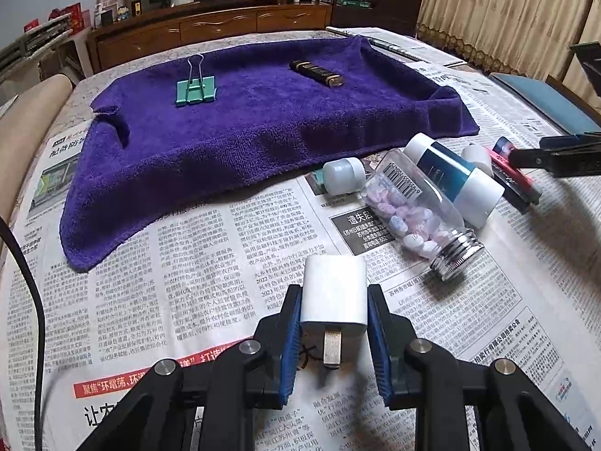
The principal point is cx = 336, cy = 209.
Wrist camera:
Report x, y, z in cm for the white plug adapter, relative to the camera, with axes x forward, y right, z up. (9.9, 0.0, -3.2)
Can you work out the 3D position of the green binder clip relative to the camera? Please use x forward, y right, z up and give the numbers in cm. (24.1, -13.6, 13.4)
